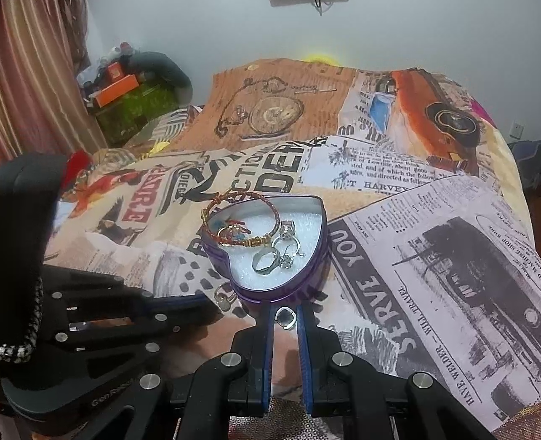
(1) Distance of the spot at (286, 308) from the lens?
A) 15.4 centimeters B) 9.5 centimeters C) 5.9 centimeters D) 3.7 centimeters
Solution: A) 15.4 centimeters
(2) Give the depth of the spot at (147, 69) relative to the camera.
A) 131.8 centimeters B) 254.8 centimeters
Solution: A) 131.8 centimeters
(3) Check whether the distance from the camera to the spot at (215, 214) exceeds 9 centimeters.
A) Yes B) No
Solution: A) Yes
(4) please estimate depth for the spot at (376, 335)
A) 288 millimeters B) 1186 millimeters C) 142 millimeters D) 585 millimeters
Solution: C) 142 millimeters
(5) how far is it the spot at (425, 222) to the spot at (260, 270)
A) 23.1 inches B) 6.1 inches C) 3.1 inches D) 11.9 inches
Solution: B) 6.1 inches
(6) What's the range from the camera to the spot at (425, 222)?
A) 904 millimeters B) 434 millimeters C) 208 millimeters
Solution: C) 208 millimeters
